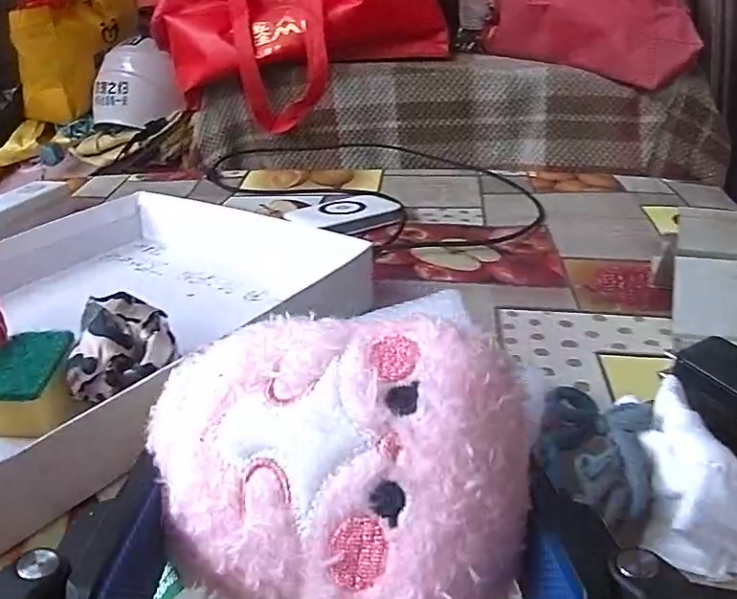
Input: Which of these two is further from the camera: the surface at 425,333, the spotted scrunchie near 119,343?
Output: The spotted scrunchie near 119,343
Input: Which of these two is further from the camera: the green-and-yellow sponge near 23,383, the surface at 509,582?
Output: The green-and-yellow sponge near 23,383
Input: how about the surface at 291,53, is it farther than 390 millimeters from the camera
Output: Yep
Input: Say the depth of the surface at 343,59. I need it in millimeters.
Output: 725 millimeters
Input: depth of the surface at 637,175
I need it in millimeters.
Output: 673 millimeters
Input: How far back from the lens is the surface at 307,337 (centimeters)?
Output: 10.2 centimeters
